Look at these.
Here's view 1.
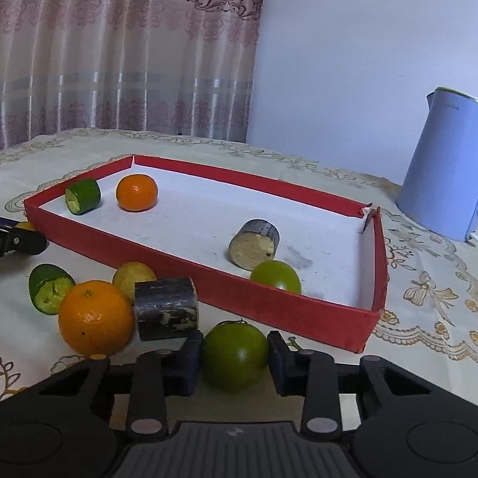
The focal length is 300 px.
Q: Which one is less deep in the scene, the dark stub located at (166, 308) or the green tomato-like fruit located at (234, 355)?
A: green tomato-like fruit
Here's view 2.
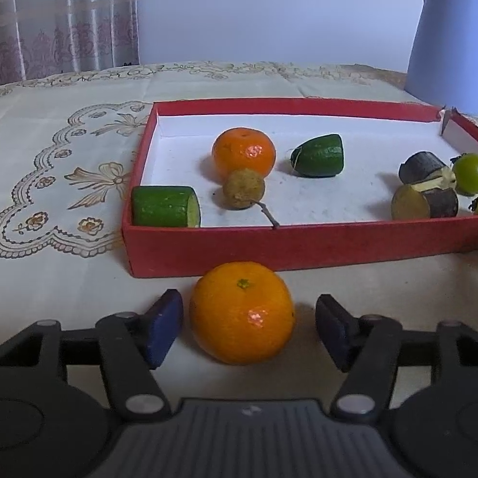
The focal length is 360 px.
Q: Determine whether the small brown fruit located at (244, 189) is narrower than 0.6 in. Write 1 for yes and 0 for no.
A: 0
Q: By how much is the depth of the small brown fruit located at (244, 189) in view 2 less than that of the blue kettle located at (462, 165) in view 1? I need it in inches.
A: 4.2
